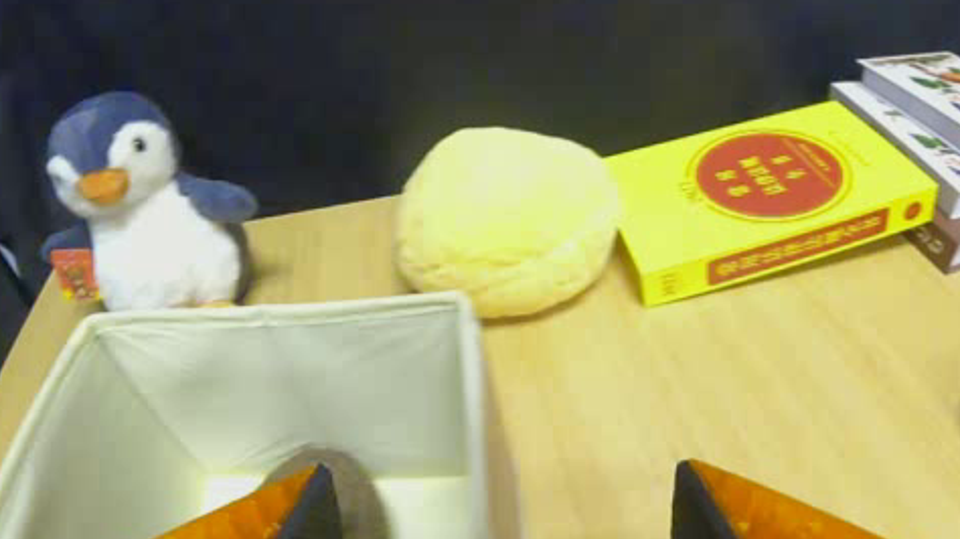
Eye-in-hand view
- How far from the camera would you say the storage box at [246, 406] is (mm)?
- 309 millimeters or so.
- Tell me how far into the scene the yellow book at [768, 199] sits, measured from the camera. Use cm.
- I'd estimate 50 centimeters.
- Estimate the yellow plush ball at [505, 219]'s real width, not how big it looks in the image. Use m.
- Just about 0.15 meters.
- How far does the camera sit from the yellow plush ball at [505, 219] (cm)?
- The yellow plush ball at [505, 219] sits about 42 centimeters away.
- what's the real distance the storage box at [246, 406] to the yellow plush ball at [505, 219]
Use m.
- 0.21 meters or so.
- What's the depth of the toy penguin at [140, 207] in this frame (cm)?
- 42 centimeters or so.
